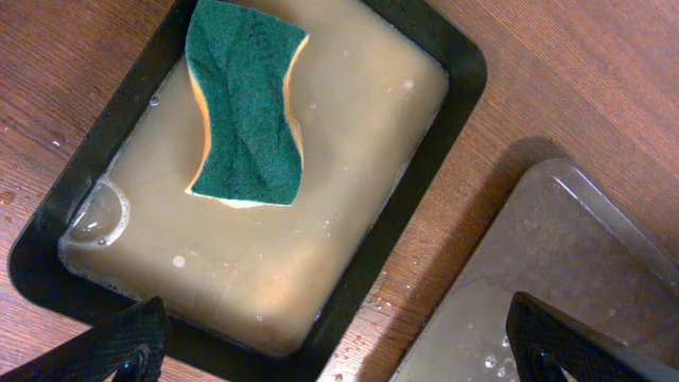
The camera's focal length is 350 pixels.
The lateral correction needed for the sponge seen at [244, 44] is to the left.
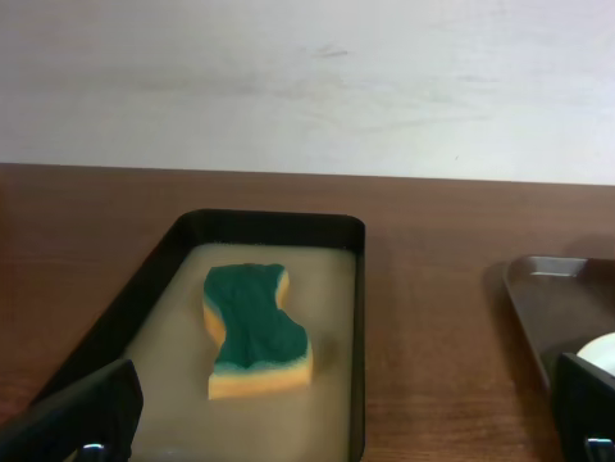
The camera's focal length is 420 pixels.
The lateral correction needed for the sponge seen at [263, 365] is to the left.
